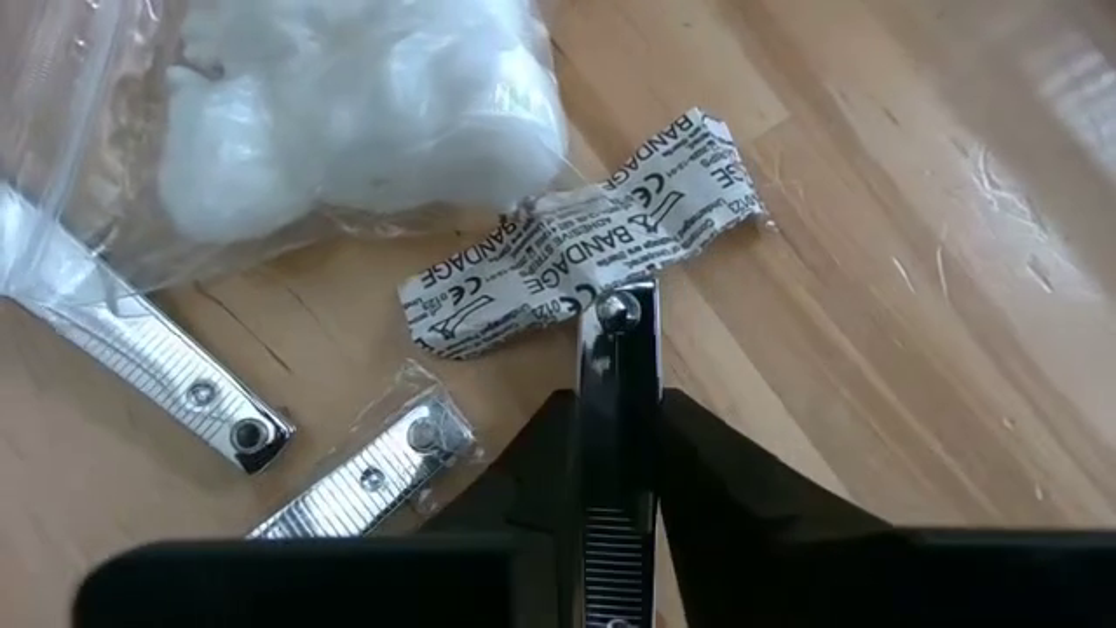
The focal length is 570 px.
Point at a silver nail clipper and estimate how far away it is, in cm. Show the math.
Location: (122, 332)
Endpoints: (102, 365), (153, 303)
Size in pixels = sqrt((153 - 102)^2 + (365 - 303)^2) = 80 px
Actual size: about 1.2 cm
Distance from the camera = focal length * actual size / size in pixels = 570 * 1.2 / 80 = 8.6 cm
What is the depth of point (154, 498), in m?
0.091
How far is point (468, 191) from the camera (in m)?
0.099
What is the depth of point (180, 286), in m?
0.097
